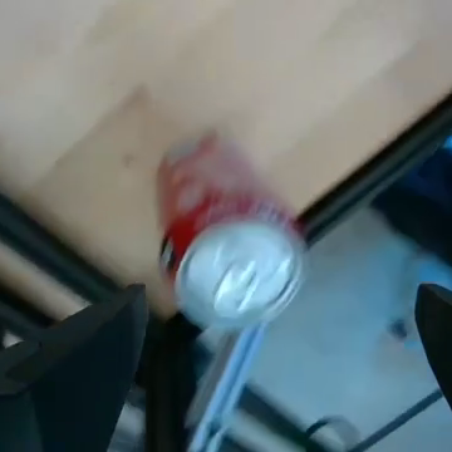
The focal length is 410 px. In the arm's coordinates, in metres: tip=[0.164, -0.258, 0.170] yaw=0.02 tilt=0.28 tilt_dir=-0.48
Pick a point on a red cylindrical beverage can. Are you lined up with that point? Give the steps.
Red cylindrical beverage can: at (217, 249)
Where the gripper would land: (211, 179)
Offset right in the image ≈ -0.003 m
Offset up in the image ≈ -0.020 m
Image right, in the arm's axes = (cos(yaw), sin(yaw)) = (cos(0.02), sin(0.02)) = (1.000, 0.020)
Image up, in the arm's axes = (-sin(yaw), cos(yaw)) = (-0.020, 1.000)
Move = offset right * image right + offset up * image up = -0.003 * (1.000, 0.020) + (-0.020) * (-0.020, 1.000) = (-0.003, -0.020) m
Target = tip + move = (0.164, -0.258) + (-0.003, -0.020) = (0.161, -0.278) m
Distance to move = sqrt((-0.003)^2 + (-0.020)^2) = 0.02022 m
Lined up (within 0.02 m)? 0.02022 >= 0.02, so no
